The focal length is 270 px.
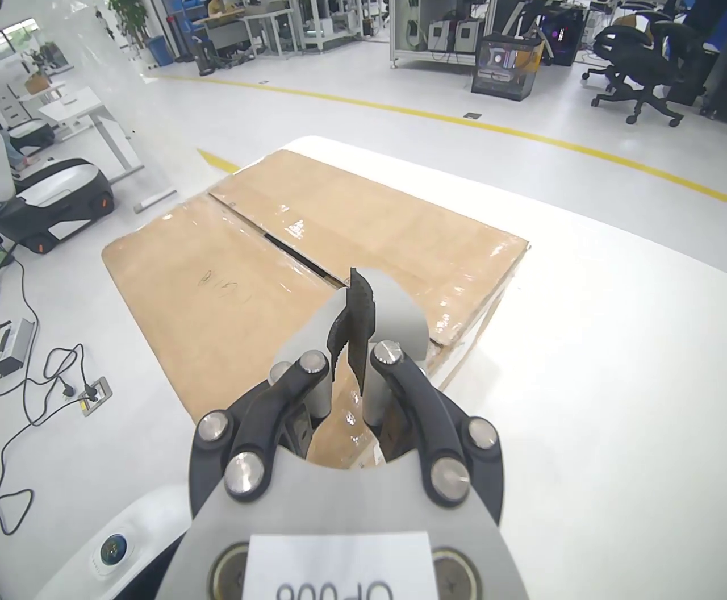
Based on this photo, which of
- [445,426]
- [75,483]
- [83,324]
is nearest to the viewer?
[445,426]

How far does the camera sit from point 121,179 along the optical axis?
208.1 centimetres

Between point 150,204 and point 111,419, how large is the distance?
4.679ft

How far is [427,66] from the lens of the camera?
2.86 m

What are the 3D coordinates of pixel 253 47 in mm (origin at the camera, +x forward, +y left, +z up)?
(4130, 1581, 3918)

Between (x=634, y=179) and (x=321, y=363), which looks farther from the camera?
(x=634, y=179)

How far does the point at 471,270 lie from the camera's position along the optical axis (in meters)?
0.19

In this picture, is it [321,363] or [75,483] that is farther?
[75,483]

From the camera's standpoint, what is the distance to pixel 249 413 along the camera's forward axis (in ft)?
0.23

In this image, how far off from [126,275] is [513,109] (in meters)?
2.69

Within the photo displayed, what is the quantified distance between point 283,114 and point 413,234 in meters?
2.92

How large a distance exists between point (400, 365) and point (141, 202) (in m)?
2.30

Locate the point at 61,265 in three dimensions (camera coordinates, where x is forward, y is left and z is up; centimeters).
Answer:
(150.6, 170.2, 16.0)

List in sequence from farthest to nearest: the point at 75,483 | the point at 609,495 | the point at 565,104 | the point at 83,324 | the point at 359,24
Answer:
the point at 359,24
the point at 565,104
the point at 83,324
the point at 75,483
the point at 609,495

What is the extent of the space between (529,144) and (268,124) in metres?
2.13

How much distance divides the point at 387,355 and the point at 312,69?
172.85 inches

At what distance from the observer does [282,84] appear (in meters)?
3.12

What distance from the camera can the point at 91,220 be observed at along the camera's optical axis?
1738 millimetres

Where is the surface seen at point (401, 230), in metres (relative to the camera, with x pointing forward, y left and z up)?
(0.223, -0.039, 0.050)

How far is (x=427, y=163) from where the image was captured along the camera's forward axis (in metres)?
1.69

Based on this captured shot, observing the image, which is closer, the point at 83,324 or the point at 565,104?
the point at 83,324

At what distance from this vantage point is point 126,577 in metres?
0.41

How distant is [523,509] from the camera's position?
0.744ft
